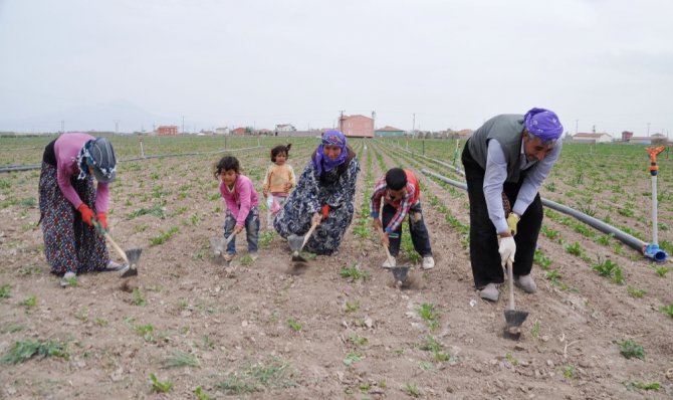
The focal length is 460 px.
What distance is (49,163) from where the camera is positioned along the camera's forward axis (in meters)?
4.26

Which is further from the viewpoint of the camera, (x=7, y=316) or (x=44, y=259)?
(x=44, y=259)

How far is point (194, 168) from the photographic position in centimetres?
1549

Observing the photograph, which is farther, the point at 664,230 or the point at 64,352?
the point at 664,230

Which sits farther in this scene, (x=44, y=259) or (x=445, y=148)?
(x=445, y=148)

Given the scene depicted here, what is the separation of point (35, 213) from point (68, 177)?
169 inches

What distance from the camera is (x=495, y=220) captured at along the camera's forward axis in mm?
3691

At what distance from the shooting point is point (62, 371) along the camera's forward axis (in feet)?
9.28

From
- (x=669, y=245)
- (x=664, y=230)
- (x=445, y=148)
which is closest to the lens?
(x=669, y=245)

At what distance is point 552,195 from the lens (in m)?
10.4

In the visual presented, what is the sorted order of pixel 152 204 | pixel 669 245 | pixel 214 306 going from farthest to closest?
1. pixel 152 204
2. pixel 669 245
3. pixel 214 306

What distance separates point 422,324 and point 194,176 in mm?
10692

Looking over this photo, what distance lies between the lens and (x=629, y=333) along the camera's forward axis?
3.57 meters

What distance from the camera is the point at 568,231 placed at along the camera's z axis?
6859mm

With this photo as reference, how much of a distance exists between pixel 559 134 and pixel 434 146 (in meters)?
38.9

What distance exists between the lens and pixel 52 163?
168 inches

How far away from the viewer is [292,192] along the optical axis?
214 inches

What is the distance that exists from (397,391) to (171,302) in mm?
2152

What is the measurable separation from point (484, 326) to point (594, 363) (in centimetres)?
79

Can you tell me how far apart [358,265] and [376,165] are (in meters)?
13.9

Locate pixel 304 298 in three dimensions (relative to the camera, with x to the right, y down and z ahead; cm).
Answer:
(-28, 87, 407)

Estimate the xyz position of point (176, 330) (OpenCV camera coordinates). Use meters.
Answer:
(-1.18, 0.96, 3.41)

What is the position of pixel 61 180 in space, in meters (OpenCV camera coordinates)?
(-2.44, -0.17, 4.10)
